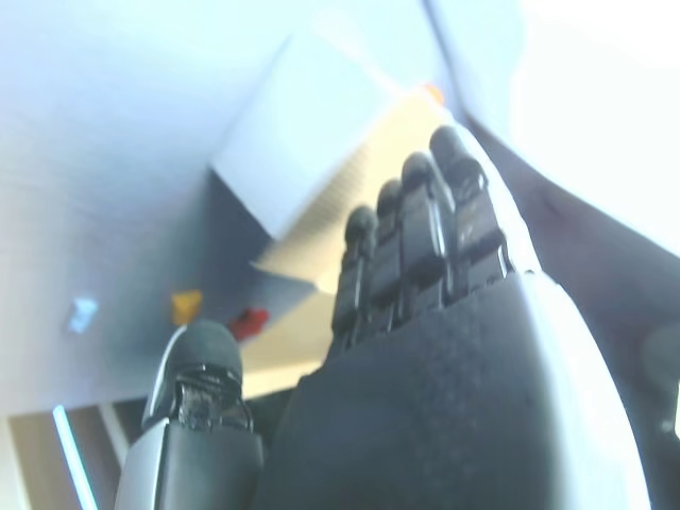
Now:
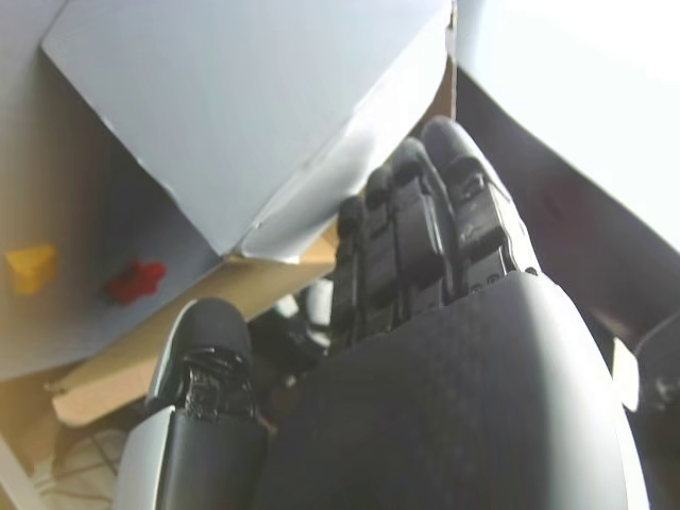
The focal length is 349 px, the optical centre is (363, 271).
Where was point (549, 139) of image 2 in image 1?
[592, 195]
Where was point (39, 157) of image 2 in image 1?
[202, 232]
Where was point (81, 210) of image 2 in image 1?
[220, 267]
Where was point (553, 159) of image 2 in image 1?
[599, 212]
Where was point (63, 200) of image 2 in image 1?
[210, 260]
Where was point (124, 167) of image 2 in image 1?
[249, 237]
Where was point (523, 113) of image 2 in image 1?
[562, 175]
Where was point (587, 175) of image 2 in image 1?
[634, 224]
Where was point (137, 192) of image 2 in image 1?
[256, 255]
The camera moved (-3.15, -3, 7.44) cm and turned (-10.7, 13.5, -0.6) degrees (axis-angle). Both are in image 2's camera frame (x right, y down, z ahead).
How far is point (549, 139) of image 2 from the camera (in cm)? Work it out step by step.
Match in image 1: (592, 195)
Lens distortion: small
With the camera's turn undone = (592, 195) rotated by (10.7, -13.5, 0.6) degrees = (498, 138)
Shift in x = 498 − 549 = -51 px
Pixels from centre = 498 − 363 = 135 px
Depth = (focal length × move right − pixels from centre × move ahead) ÷ shift = (349 × (-3.15) − 135 × 7.44) ÷ (-51) = (-1099.35 − 1004.4) ÷ (-51) = -2103.75 ÷ (-51) = 41.2 cm
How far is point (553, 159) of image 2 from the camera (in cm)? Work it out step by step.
Match in image 1: (599, 212)
Lens distortion: small
With the camera's turn undone = (599, 212) rotated by (10.7, -13.5, 0.6) degrees = (502, 155)
Shift in x = 502 − 553 = -51 px
Pixels from centre = 502 − 363 = 139 px
Depth = (focal length × move right − pixels from centre × move ahead) ÷ shift = (349 × (-3.15) − 139 × 7.44) ÷ (-51) = (-1099.35 − 1034.16) ÷ (-51) = -2133.51 ÷ (-51) = 41.8 cm
